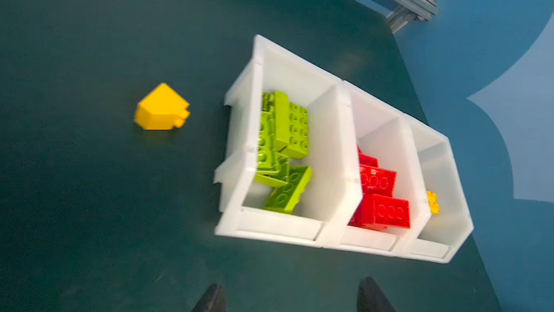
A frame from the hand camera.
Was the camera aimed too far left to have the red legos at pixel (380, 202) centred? Yes
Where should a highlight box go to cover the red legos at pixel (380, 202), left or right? Right
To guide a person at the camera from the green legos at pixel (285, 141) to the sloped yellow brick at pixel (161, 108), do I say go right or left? Left
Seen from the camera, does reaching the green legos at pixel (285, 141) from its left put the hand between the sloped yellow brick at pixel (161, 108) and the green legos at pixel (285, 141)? Yes
